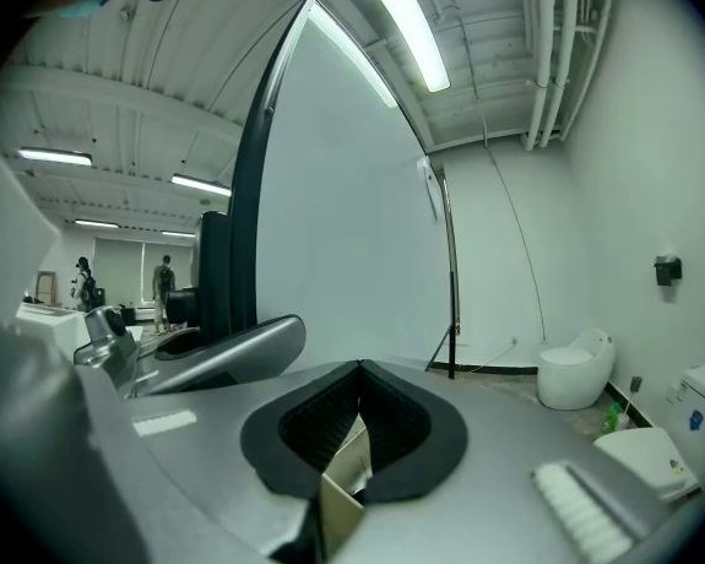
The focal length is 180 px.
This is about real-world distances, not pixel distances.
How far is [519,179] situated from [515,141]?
0.476 meters

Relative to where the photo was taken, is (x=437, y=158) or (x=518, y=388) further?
(x=437, y=158)

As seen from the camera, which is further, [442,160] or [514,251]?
[442,160]

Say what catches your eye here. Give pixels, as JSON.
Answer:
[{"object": "whiteboard", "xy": [341, 232]}, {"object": "thin pale strip", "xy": [343, 483]}]

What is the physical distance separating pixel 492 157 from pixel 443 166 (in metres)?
0.553

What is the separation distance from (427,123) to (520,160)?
1047 mm

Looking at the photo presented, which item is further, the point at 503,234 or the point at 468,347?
the point at 468,347

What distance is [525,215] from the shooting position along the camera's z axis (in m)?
1.269

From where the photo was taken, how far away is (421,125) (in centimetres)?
133.2

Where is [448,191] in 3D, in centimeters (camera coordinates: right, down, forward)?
(104.1, -98.1, 173.4)

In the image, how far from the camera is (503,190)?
1377 millimetres

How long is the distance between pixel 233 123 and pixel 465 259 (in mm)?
2700

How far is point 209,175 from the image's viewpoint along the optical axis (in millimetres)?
2023

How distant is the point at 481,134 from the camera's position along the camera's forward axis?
1.307 metres

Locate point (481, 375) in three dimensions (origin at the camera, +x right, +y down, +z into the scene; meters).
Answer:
(1.241, 0.942, 1.480)

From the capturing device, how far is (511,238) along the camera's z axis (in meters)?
1.370

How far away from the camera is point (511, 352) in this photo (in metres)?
1.364

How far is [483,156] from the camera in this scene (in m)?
1.445
